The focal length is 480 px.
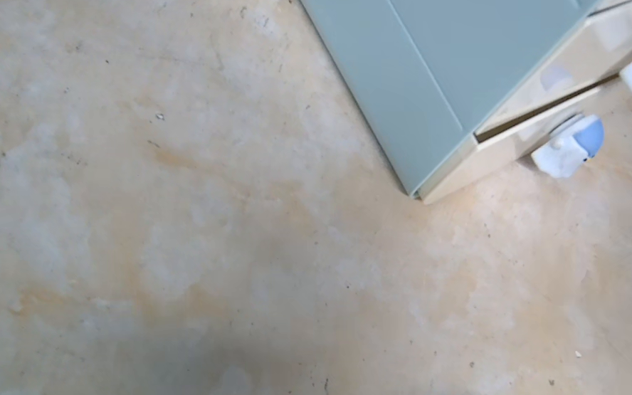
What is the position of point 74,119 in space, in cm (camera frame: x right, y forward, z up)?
(-9.3, 20.0, 2.6)

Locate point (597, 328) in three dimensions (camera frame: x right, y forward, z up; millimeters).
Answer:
(143, 227, -62)

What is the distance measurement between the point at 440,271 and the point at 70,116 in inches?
6.47

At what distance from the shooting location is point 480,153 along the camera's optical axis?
0.630ft

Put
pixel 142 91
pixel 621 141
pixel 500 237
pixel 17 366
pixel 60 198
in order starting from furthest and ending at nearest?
pixel 621 141 > pixel 500 237 > pixel 142 91 > pixel 60 198 > pixel 17 366

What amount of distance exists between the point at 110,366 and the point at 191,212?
0.063 metres

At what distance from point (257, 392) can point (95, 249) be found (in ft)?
0.253

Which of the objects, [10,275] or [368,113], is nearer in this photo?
[10,275]

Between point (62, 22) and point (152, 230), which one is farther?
point (62, 22)

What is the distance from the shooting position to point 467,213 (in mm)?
233

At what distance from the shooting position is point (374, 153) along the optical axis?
0.764 feet

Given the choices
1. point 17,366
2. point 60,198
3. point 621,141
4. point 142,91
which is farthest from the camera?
point 621,141

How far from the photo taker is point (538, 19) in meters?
0.145

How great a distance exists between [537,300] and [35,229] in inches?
8.53

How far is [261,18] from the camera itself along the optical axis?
0.812 feet

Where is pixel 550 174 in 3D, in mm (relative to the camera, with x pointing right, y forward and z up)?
(129, 261, 11)

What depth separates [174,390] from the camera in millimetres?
165

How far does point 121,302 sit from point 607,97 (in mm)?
225

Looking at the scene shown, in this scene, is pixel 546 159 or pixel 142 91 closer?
pixel 142 91

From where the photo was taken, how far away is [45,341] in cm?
16.2

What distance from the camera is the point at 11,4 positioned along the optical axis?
0.703 ft

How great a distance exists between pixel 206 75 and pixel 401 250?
4.42 inches

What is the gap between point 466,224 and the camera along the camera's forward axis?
23.1 cm
